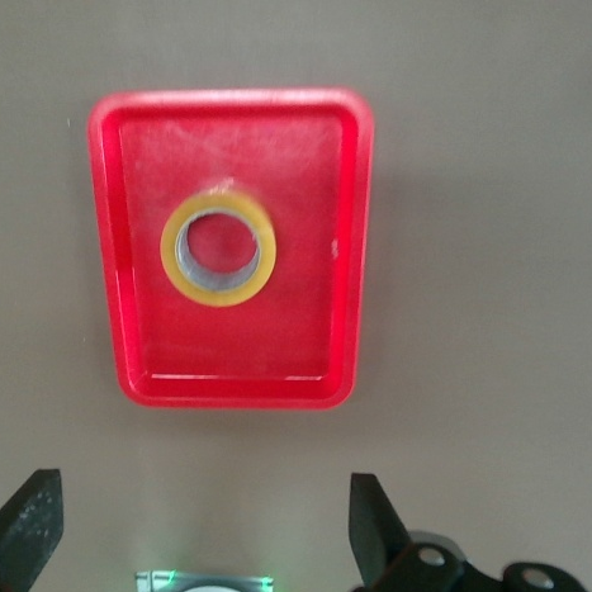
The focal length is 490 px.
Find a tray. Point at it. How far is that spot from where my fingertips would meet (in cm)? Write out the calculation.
Where the fingertips would meet: pixel (210, 484), depth ≈ 16.4 cm
Tray: pixel (127, 255), depth ≈ 52.2 cm
Forward = object depth - fingertip depth = 52.2 - 16.4 = 35.8 cm
Right of the fingertips ≈ -11.2 cm
Down from the fingertips ≈ -11.4 cm
Distance = sqrt(forward^2 + right^2 + down^2) = sqrt(35.8^2 + (-11.2)^2 + (-11.4)^2) = 39.2 cm
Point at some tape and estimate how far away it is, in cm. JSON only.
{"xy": [217, 250], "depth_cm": 52.4}
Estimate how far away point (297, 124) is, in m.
0.472
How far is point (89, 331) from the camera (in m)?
0.568
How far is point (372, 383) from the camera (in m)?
0.573
